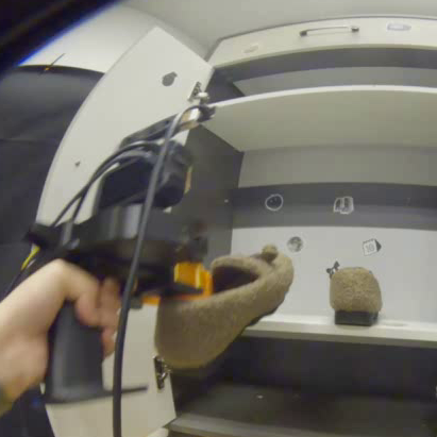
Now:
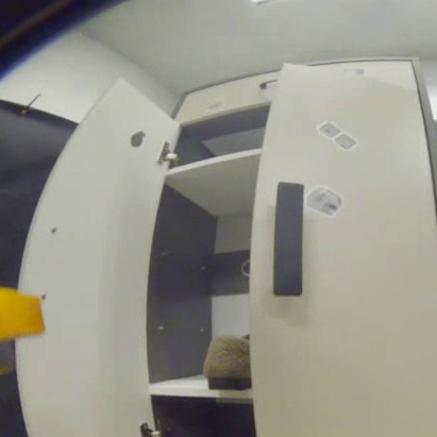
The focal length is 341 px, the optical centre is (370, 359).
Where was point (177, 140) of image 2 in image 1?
[208, 81]
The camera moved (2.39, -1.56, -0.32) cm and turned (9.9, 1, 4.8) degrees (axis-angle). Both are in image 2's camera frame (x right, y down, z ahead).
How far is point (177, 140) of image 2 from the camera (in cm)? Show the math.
In image 1: (208, 81)
Lens distortion: too large to triangulate
Depth ≈ 47.1 cm
